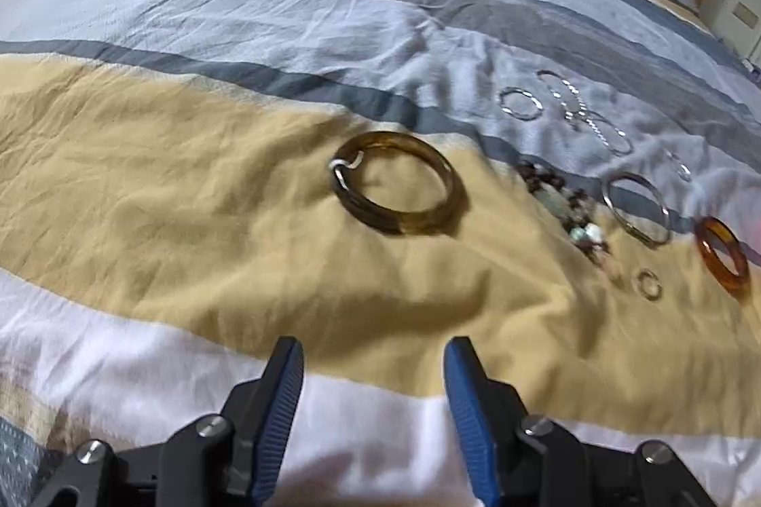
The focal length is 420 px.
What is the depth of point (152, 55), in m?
0.27
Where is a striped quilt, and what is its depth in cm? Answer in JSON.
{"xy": [87, 208], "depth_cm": 18.9}
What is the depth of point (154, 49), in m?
0.28
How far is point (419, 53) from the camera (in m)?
0.33
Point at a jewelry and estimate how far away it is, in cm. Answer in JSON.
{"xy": [378, 217], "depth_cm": 22.0}
